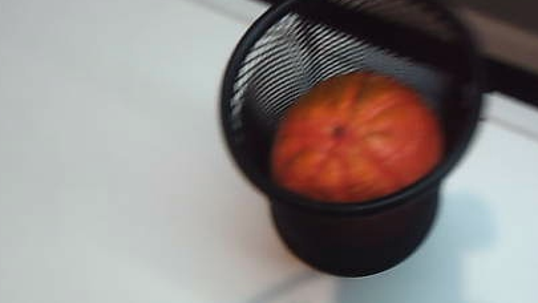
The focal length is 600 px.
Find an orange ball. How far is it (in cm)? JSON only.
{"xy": [358, 137], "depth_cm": 21.3}
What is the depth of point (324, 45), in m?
0.228
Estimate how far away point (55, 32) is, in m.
0.359
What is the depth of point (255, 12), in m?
0.335
